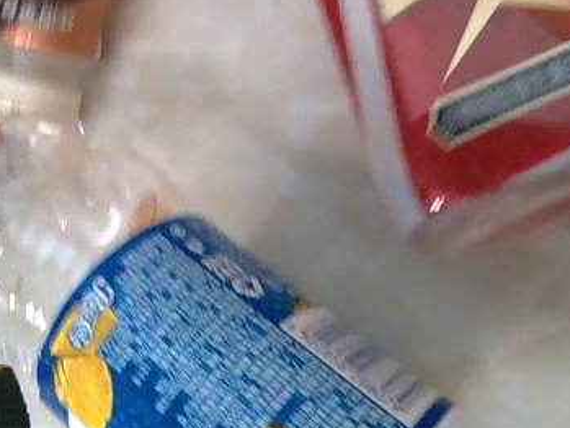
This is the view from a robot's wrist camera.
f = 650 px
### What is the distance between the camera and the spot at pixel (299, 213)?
18.7 centimetres

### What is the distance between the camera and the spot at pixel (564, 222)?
15.5 centimetres

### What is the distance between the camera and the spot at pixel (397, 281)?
17.3 centimetres

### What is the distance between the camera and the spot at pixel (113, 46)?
22.7 centimetres

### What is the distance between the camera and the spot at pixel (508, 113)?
10.2 centimetres

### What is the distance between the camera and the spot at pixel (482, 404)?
15.9 centimetres

